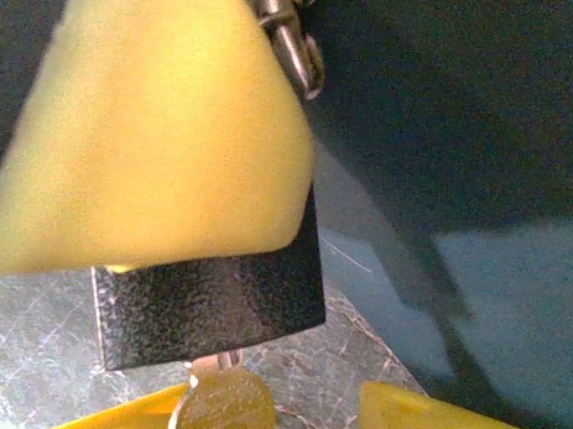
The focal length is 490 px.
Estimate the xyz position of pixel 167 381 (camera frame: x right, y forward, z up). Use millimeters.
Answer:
(-31, 127, -44)

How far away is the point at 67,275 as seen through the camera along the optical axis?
136mm

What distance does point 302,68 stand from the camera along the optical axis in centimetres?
7.1

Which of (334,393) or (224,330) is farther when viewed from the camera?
(334,393)

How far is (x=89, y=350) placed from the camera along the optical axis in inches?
5.08

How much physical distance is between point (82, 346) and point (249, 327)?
85 millimetres

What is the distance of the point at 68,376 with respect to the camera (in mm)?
127

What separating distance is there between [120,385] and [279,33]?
0.100 m

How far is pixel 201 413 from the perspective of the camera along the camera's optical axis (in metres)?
0.066

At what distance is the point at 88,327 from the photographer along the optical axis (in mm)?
131

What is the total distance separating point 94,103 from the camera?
3.8 centimetres

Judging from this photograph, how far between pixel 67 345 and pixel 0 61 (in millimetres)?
112

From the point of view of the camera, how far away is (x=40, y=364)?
0.127 m

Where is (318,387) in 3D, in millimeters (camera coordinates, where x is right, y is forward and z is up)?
(9, 128, -46)

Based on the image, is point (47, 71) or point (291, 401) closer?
point (47, 71)

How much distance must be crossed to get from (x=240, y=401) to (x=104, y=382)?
7.3 centimetres

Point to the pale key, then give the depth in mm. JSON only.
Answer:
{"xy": [220, 416], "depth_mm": 67}

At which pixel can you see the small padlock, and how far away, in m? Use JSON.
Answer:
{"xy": [211, 304], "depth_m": 0.061}
